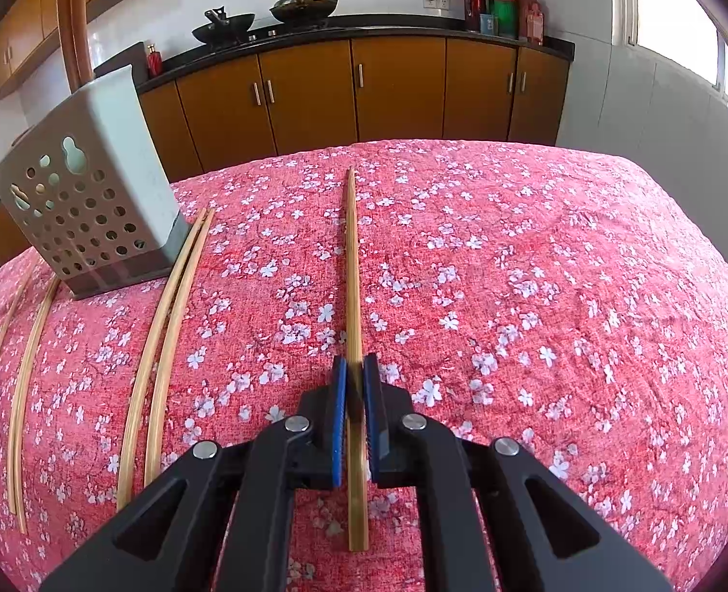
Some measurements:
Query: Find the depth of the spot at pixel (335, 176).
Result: 24.2 cm.
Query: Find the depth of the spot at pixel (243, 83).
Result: 92.3 cm.
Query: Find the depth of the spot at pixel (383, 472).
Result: 5.9 cm.
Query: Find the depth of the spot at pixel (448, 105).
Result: 114.2 cm.
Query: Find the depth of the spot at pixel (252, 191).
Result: 23.5 cm.
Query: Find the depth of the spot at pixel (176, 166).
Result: 112.9 cm.
